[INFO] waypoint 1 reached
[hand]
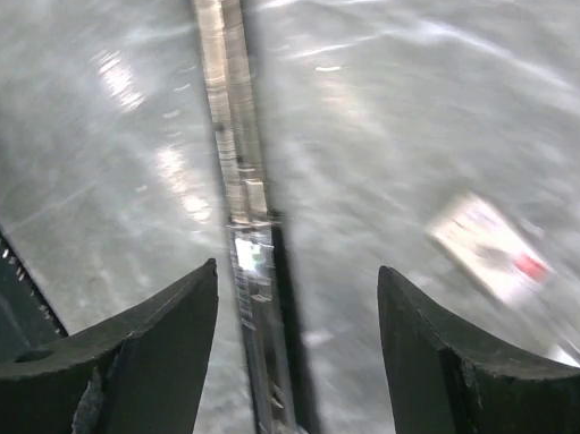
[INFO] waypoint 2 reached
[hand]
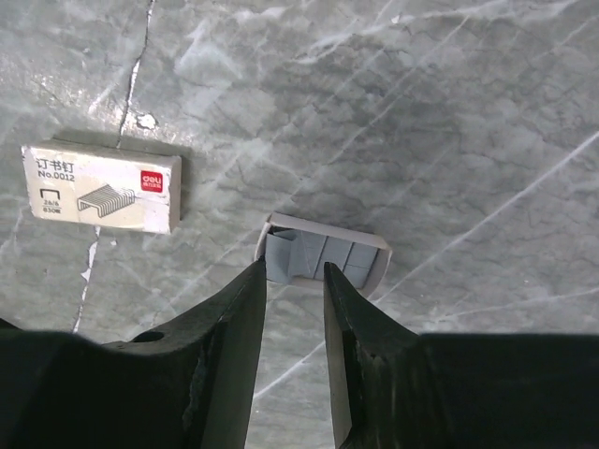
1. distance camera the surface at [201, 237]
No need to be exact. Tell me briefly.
Depth: 17 centimeters.
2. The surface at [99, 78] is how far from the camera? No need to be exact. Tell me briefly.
Somewhere near 14 centimeters.
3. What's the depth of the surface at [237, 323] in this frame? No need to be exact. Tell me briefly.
It's roughly 9 centimeters from the lens.
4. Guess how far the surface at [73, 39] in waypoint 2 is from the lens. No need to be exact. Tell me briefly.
I'd estimate 14 centimeters.
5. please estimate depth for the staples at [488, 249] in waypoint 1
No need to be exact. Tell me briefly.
23 centimeters or so.
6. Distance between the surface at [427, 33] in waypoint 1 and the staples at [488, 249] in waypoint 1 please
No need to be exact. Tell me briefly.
Straight line: 12 centimeters.
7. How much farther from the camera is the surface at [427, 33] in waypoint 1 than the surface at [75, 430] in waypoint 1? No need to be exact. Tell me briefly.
About 17 centimeters.
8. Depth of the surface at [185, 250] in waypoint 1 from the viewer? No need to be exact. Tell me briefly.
Maybe 25 centimeters.
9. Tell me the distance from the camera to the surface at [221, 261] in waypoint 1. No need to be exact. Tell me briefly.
Roughly 25 centimeters from the viewpoint.
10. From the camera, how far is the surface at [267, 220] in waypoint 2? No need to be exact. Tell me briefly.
Estimated at 17 centimeters.
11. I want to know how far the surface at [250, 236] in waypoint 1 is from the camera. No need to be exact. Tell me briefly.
Close to 25 centimeters.
